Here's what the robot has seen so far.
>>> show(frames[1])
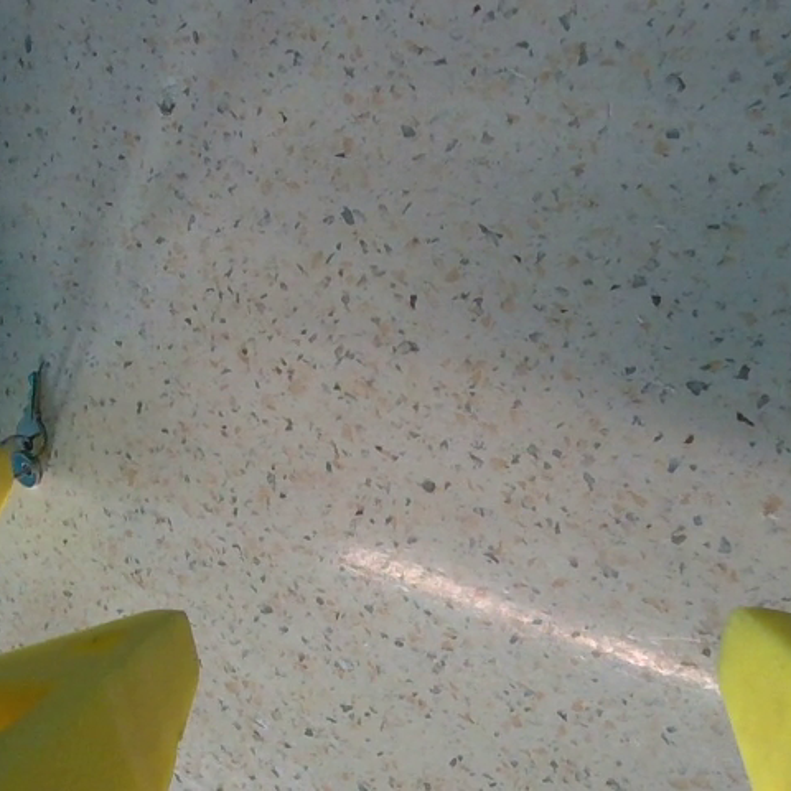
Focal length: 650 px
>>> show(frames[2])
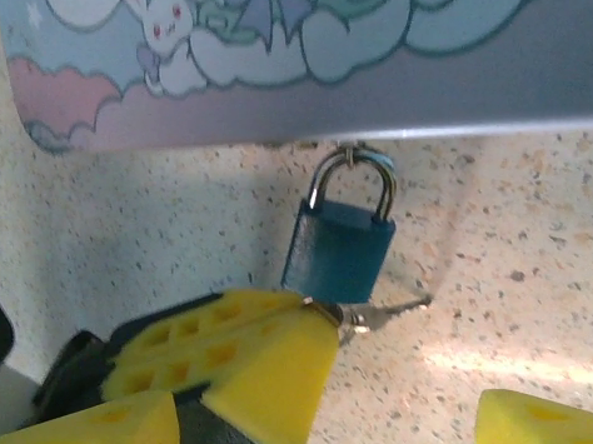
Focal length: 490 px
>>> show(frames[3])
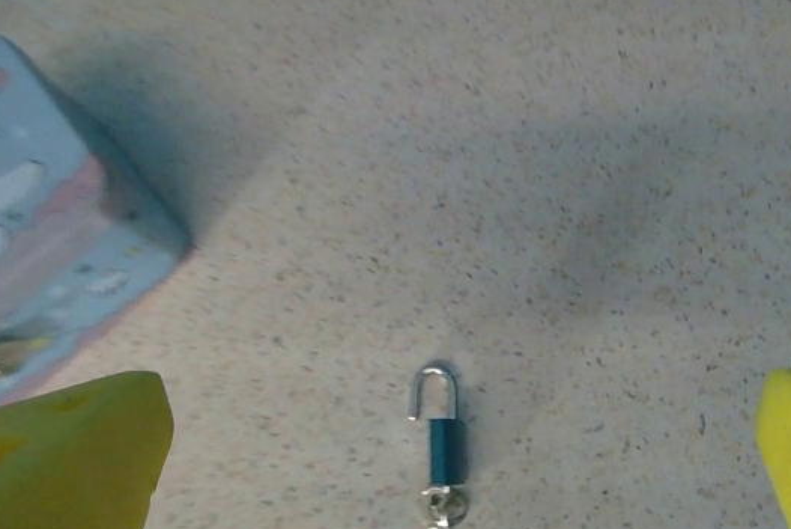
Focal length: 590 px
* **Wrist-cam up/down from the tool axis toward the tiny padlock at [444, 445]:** Down.
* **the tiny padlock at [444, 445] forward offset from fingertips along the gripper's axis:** 99 millimetres.
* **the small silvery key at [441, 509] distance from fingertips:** 177 millimetres.
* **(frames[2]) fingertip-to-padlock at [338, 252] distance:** 43 millimetres.
